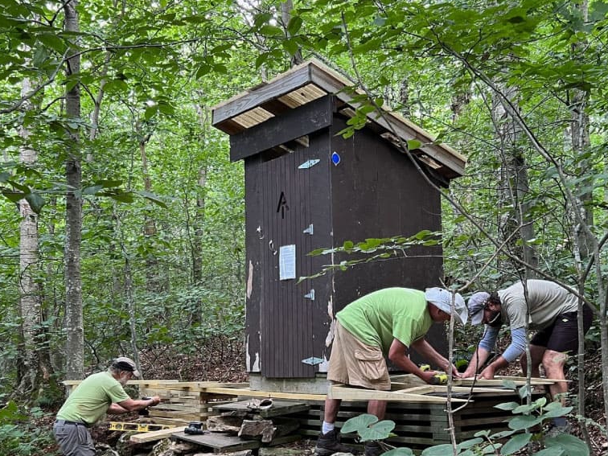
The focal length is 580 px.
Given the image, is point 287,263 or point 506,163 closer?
point 506,163

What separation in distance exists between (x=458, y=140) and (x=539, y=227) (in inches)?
70.5

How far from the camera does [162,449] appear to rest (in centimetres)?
588

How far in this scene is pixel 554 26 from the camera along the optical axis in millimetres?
3440

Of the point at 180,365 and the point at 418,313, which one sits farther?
the point at 180,365

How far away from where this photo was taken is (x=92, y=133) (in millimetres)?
8315

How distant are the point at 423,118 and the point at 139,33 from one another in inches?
265

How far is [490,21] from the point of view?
280cm

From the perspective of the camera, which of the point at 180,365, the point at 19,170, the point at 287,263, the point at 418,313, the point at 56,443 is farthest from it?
the point at 180,365

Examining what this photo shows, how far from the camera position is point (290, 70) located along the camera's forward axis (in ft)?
19.5

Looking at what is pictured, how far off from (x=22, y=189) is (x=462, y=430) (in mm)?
3909

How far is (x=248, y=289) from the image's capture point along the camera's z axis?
22.7ft

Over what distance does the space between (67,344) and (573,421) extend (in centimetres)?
647

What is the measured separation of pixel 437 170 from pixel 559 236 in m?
1.69

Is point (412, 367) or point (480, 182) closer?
point (412, 367)

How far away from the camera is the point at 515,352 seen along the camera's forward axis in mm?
5013

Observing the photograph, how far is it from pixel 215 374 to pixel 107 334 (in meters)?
2.62

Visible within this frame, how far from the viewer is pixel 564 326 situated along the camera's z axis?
498 centimetres

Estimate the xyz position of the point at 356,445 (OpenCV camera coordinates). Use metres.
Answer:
(0.48, 1.98, 5.13)

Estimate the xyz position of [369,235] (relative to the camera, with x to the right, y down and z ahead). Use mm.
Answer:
(715, 83, 6199)

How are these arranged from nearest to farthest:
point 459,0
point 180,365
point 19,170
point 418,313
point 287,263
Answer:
point 19,170 → point 459,0 → point 418,313 → point 287,263 → point 180,365

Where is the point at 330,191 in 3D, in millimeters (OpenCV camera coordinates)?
(279, -367, 5978)

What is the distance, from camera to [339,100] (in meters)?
5.51
